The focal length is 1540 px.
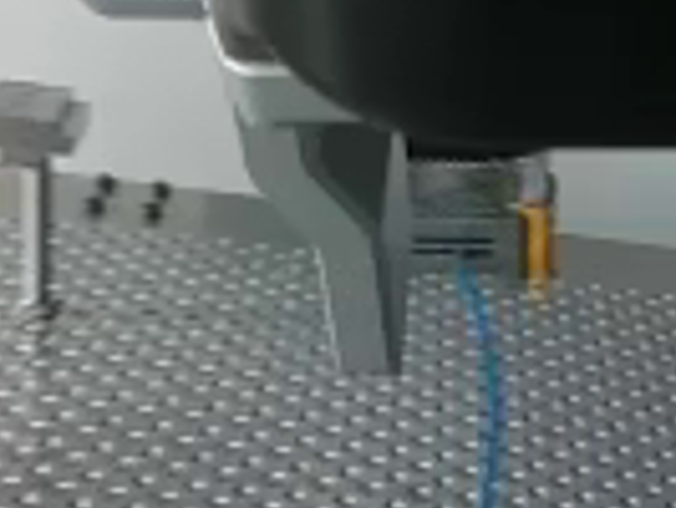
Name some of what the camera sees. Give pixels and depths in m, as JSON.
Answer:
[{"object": "clip", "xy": [27, 200], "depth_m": 0.712}]

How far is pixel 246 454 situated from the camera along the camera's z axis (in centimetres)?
65.5

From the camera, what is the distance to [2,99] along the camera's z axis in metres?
0.68

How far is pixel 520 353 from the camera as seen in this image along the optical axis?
75.3cm

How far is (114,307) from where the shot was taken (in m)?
0.76

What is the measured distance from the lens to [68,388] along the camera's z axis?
2.265ft

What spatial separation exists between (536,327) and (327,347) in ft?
0.37

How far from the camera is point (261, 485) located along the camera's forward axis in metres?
0.64

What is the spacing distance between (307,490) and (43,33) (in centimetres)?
78.1

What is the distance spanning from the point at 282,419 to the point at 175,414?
4.5 centimetres

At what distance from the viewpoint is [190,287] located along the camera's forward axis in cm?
78.4

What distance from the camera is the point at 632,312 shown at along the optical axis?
806mm

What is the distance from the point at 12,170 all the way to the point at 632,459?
39.6 centimetres

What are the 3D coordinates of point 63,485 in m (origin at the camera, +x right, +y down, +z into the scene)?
(-0.106, 0.091, 0.626)

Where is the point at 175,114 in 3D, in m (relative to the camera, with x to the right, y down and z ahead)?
(-0.137, -0.119, 1.352)
